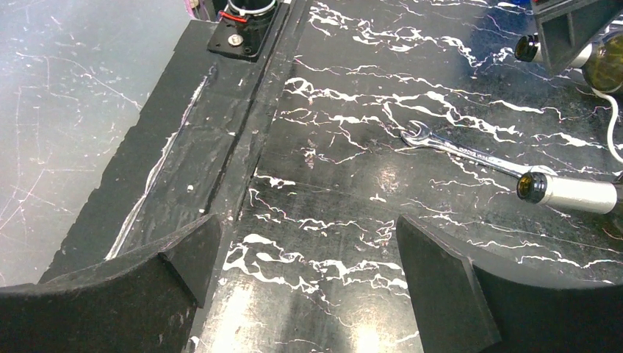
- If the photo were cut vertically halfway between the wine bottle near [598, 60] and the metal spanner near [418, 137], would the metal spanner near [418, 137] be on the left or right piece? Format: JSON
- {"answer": "left"}
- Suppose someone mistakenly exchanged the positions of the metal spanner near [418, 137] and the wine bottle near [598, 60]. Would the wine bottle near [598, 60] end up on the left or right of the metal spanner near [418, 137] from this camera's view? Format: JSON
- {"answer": "left"}
